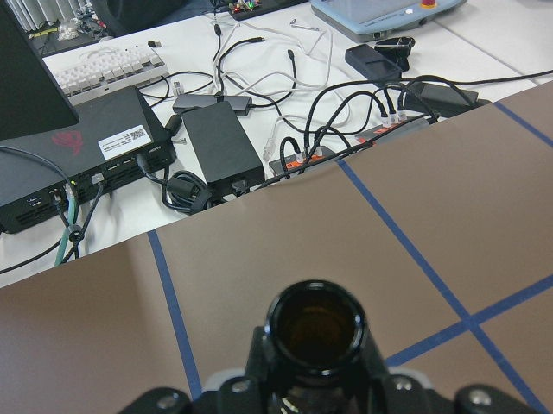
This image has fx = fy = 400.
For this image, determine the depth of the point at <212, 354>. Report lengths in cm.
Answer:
Roughly 35.8 centimetres.
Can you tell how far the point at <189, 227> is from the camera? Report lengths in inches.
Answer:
Depth: 17.9 inches.
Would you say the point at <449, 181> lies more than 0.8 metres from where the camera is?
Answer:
nope
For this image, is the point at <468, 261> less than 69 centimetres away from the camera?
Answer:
yep
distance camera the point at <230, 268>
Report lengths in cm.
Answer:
About 41.5 centimetres from the camera.
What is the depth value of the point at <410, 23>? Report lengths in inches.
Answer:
That's 33.5 inches.
